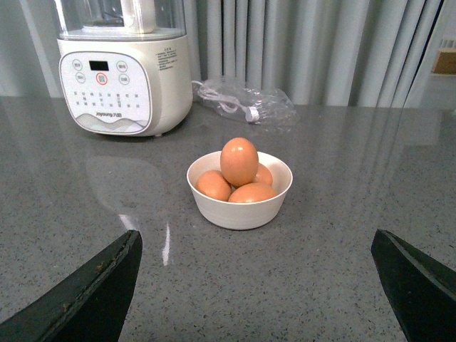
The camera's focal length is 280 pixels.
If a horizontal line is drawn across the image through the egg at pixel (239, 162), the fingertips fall below it.
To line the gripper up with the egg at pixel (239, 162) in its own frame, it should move 0.1 in to the right and 2.8 in down.
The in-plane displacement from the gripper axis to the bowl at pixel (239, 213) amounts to 0.1 in to the right and 4.3 in down.
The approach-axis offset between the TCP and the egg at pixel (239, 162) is 7.6 in.
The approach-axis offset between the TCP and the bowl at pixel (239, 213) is 6.0 in.
